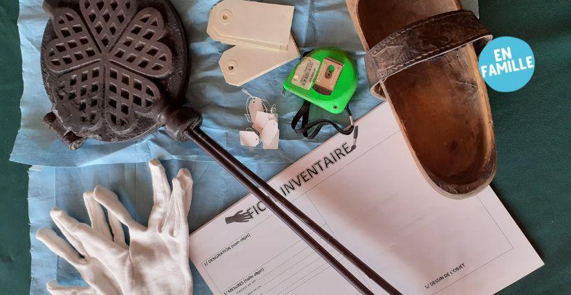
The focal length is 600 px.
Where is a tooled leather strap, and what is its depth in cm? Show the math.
Position in the image: (423, 43)
Endpoints: (367, 67), (478, 20)
Apparent size = sqrt((478 - 367)^2 + (67 - 20)^2) = 121 px
Real size ≈ 10.3 cm
Distance from the camera = focal length * real size / apparent size = 600 * 10.3 / 121 = 51.1 cm
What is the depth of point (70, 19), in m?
0.616
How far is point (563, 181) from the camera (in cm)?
61.1
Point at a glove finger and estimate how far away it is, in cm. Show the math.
Position in the image: (158, 194)
Endpoints: (158, 160), (158, 227)
Apparent size = 227 - 160 = 67 px
Real size ≈ 7.0 cm
Distance from the camera = focal length * real size / apparent size = 600 * 7.0 / 67 = 62.7 cm
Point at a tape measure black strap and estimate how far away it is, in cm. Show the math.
Position in the image: (316, 122)
Endpoints: (291, 120), (354, 127)
Apparent size = sqrt((354 - 291)^2 + (127 - 120)^2) = 63 px
Real size ≈ 6.4 cm
Distance from the camera = focal length * real size / apparent size = 600 * 6.4 / 63 = 61.0 cm
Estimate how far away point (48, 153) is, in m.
0.645
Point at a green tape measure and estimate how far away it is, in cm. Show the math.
Position in the image: (323, 87)
Endpoints: (313, 138), (331, 47)
Apparent size = sqrt((331 - 313)^2 + (138 - 47)^2) = 93 px
Real size ≈ 9.2 cm
Distance from the camera = focal length * real size / apparent size = 600 * 9.2 / 93 = 59.4 cm
